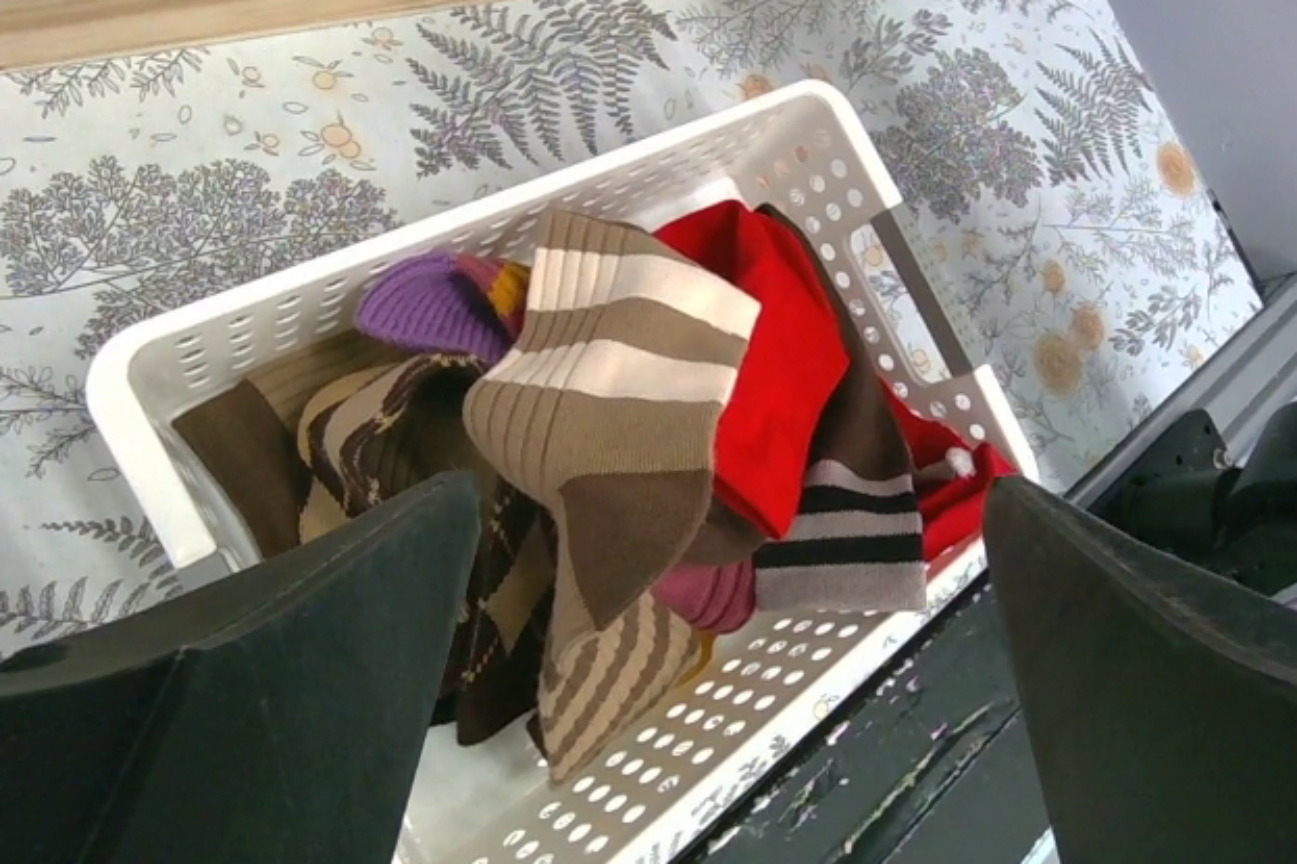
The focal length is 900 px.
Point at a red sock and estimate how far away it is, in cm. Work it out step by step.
Pixel: (738, 242)
Edges: (730, 203), (798, 501)
Apparent size = √((798 - 730)² + (501 - 203)²) = 306 px
Actual size ≈ 11.7 cm
Distance from the camera = focal length × actual size / apparent size = 900 × 11.7 / 306 = 34.4 cm
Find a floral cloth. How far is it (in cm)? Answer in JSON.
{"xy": [88, 190], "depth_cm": 31.5}
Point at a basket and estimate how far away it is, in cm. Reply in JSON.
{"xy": [781, 150], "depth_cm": 41.3}
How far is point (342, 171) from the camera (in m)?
0.360
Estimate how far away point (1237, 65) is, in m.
0.677
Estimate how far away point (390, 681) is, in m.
0.112
